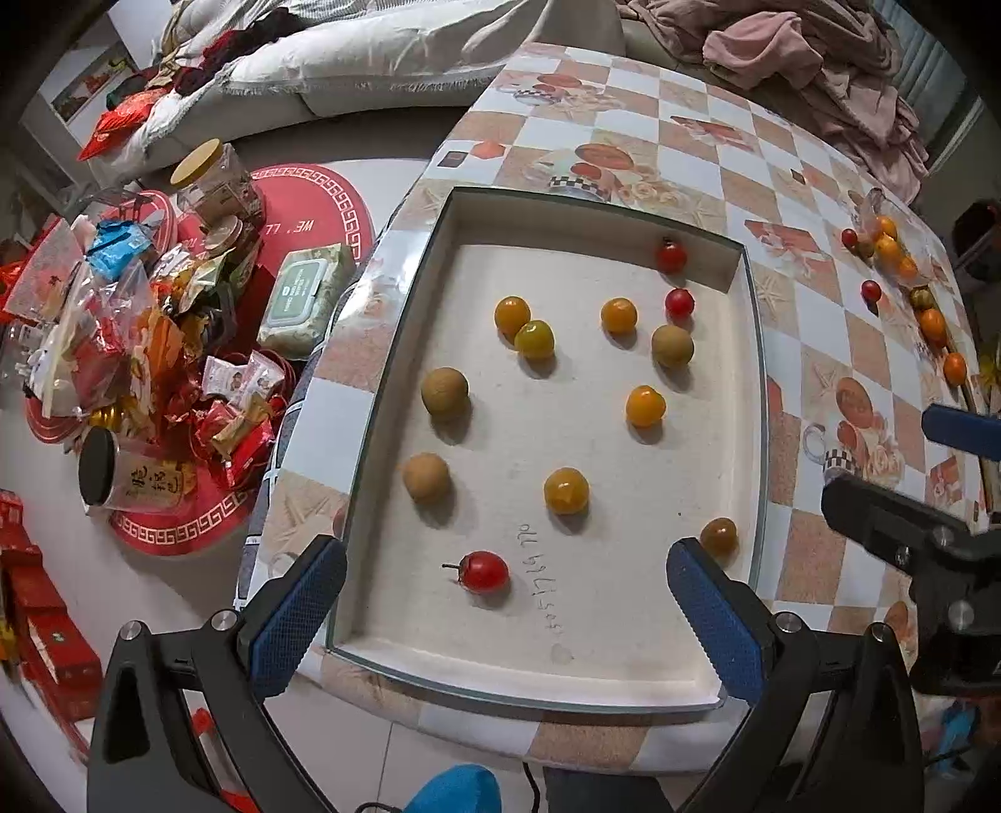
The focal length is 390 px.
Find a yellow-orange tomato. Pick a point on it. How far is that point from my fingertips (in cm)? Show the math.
Where the fingertips would meet: pixel (503, 527), depth ≈ 13.1 cm
Yellow-orange tomato: pixel (644, 404), depth ≈ 19.6 cm
Forward = object depth - fingertip depth = 19.6 - 13.1 = 6.5 cm
Right of the fingertips ≈ 7.5 cm
Down from the fingertips ≈ -4.7 cm
Total distance = √(forward² + right² + down²) = √(6.5² + 7.5² + (-4.7)²) = 11.0 cm
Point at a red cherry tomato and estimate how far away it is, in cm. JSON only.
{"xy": [679, 303], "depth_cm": 21.5}
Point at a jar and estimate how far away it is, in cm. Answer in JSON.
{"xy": [231, 190], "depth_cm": 42.4}
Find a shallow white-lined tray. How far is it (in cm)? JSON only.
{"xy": [589, 628], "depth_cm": 18.3}
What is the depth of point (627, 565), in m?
0.191
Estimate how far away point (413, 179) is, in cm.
95.9
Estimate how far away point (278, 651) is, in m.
0.064
